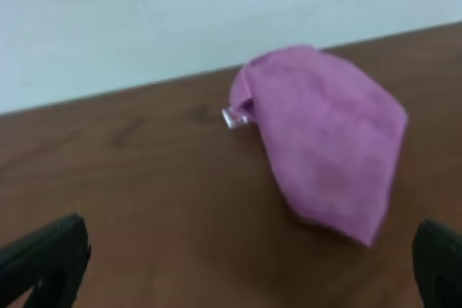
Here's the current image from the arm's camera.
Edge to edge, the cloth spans one hundred eighty-six millimetres.
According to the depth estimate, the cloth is three hundred forty-two millimetres from the camera.
